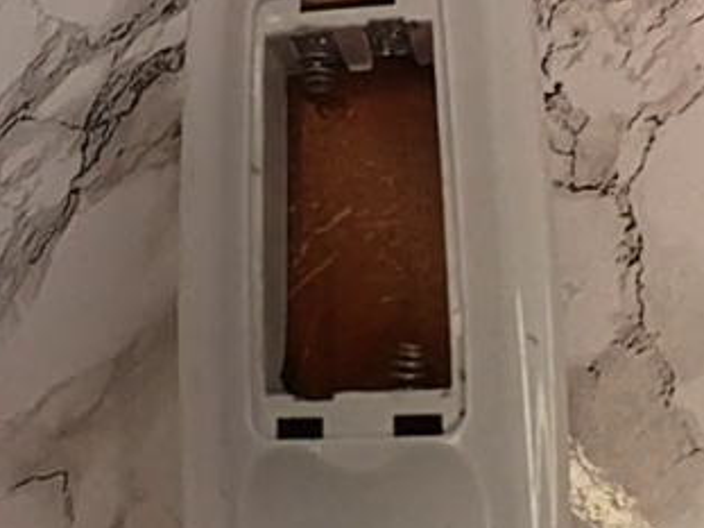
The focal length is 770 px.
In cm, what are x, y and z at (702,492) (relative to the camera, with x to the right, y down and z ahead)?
(7.0, 4.5, 13.6)

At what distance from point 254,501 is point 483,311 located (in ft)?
0.111

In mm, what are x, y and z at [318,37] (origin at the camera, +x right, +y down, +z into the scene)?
(-4, -29, 95)

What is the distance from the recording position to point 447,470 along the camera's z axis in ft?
0.268

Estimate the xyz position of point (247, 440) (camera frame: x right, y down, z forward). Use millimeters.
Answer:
(-12, 20, 86)

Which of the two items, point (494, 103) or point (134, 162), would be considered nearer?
point (494, 103)

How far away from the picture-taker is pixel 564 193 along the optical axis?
0.157m

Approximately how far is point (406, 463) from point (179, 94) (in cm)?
12.3

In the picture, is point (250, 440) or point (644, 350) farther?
point (644, 350)

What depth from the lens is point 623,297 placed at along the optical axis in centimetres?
14.9

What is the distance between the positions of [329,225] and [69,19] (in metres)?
0.134

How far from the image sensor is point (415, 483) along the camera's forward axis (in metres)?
0.082

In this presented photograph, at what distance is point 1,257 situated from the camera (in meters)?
0.175

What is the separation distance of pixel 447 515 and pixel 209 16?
0.070m

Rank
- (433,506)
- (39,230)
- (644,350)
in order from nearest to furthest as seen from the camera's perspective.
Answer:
(433,506) → (644,350) → (39,230)

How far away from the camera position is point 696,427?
0.140 m

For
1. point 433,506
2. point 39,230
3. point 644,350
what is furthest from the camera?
point 39,230

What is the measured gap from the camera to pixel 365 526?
8.2 centimetres

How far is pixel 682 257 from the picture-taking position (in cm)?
14.9

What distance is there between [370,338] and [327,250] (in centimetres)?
1.3

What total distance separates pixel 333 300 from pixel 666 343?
84mm

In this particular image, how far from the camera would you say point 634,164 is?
156 mm

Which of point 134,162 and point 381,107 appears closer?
point 381,107
